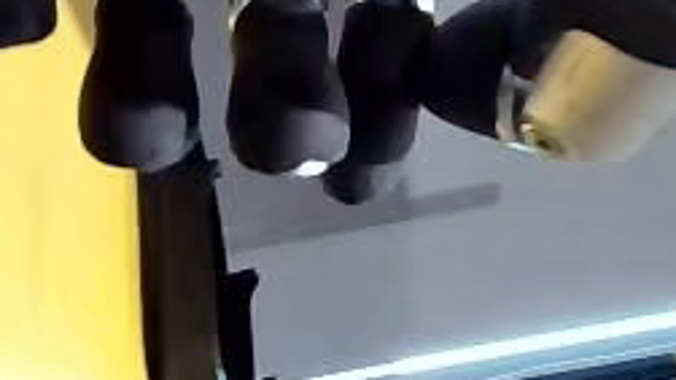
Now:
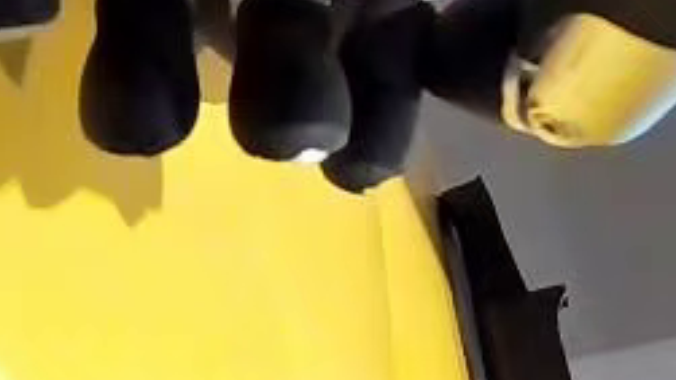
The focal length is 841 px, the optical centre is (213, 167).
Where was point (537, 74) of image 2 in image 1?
on the gripper
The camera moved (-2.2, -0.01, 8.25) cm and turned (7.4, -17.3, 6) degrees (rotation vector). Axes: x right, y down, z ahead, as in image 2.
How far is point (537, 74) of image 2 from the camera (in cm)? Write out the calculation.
Match in image 1: it moves with the camera, so can't triangulate
Depth by eye ≈ 10.8 cm
